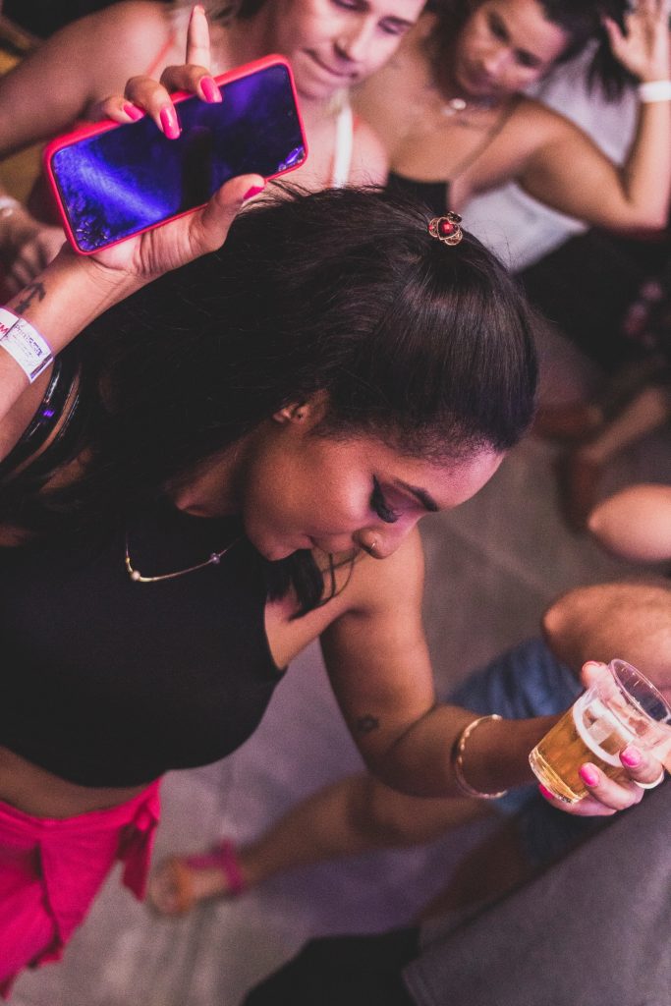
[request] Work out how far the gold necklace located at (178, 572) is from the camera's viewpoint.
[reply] Around 98.9 centimetres.
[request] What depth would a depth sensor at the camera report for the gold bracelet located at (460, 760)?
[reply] Around 99.8 centimetres.
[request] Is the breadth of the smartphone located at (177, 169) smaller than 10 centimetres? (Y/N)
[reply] Y.
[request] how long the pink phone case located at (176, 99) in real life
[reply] Around 15.1 centimetres.
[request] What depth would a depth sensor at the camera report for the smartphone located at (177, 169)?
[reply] Around 88.0 centimetres.
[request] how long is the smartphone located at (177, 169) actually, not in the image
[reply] Around 15.4 centimetres.
